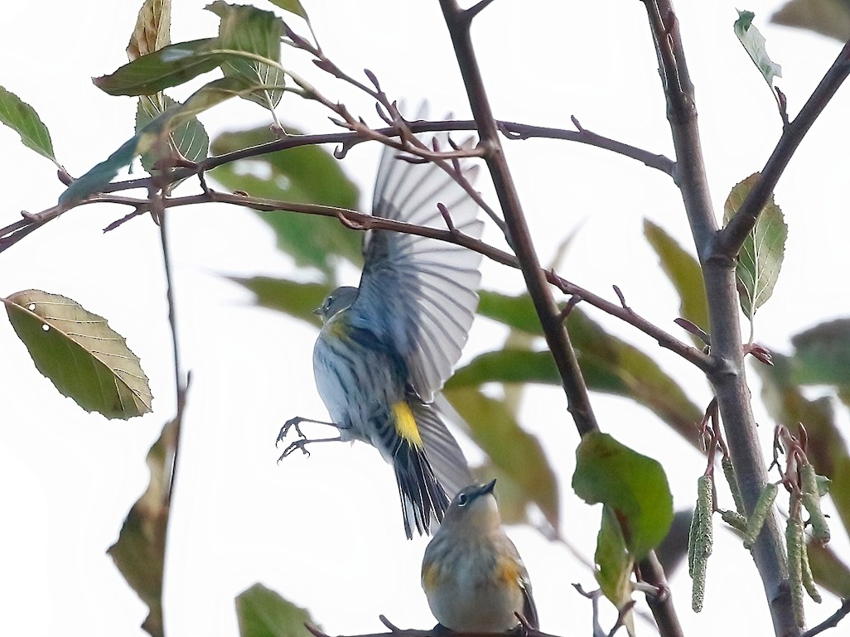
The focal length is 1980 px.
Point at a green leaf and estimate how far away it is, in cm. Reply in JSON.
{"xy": [597, 373], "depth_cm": 90.0}
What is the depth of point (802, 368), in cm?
84.7
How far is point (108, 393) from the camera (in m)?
0.916
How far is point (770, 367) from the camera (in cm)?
88.6
